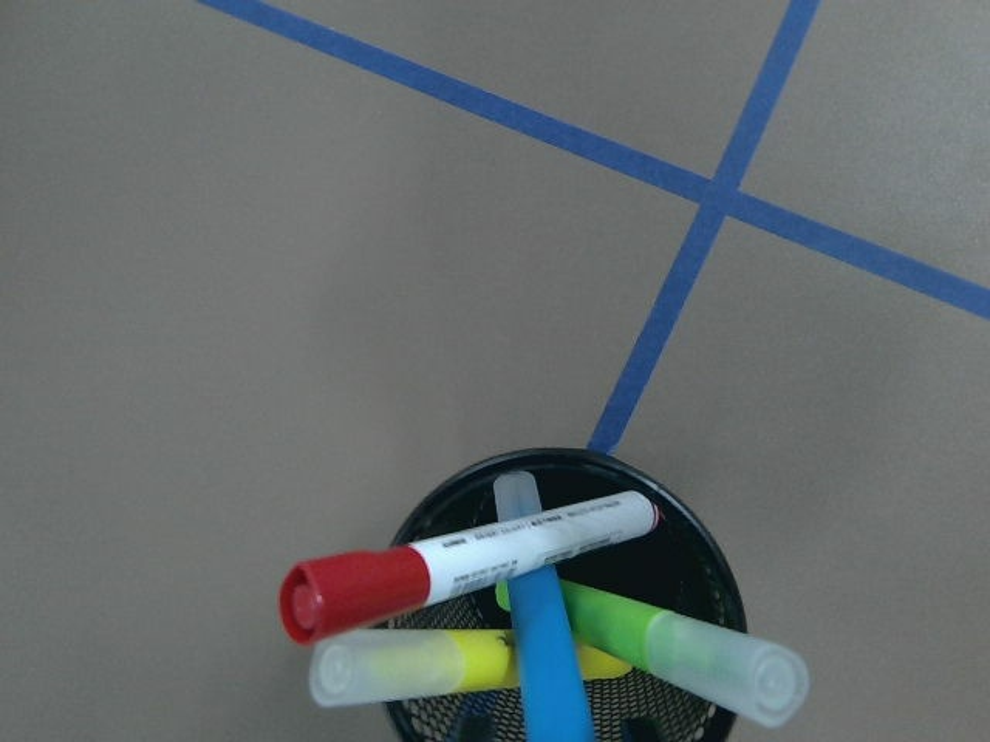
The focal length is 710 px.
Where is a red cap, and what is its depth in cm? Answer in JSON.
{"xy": [337, 594], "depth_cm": 12.5}
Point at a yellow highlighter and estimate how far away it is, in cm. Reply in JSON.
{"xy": [365, 665], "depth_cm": 14.2}
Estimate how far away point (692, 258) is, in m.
0.265
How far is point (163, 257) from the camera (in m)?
0.297
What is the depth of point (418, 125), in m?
0.285
